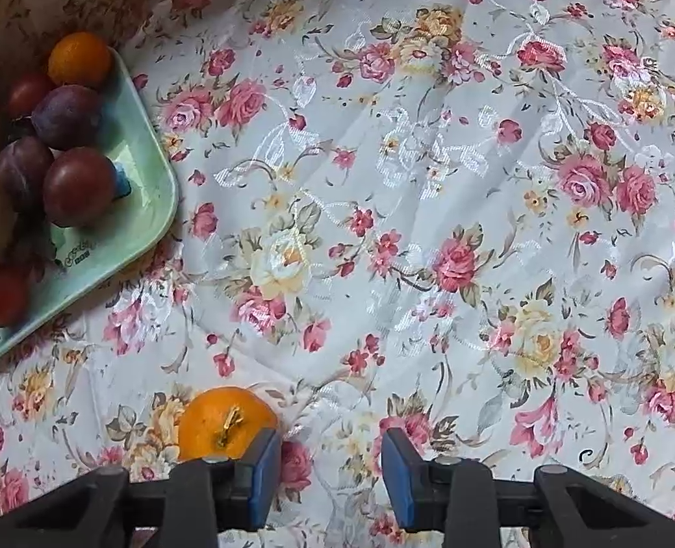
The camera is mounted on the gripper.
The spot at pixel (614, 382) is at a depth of 19 cm.
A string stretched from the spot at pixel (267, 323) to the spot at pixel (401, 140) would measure 10 cm.
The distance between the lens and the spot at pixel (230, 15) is 24 cm.
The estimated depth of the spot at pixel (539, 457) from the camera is 19 cm.
